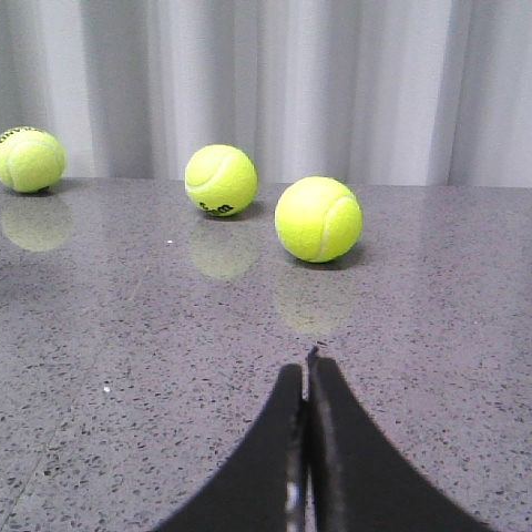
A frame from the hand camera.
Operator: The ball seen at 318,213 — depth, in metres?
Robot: 0.395 metres
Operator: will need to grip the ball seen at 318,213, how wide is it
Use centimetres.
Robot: 6.5 centimetres
